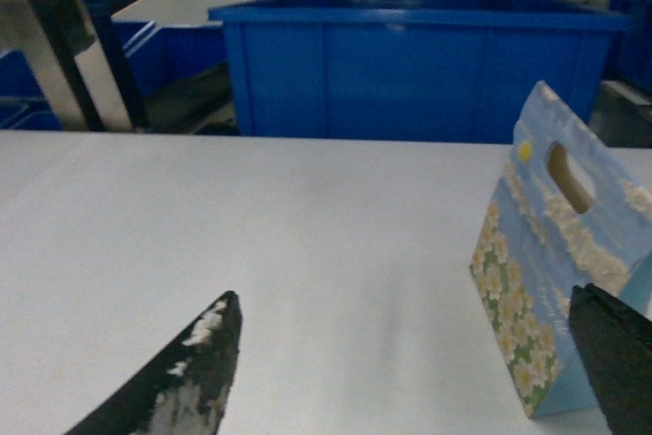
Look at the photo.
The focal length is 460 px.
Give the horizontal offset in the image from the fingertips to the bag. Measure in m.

0.091m right

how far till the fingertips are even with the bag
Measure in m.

0.110m

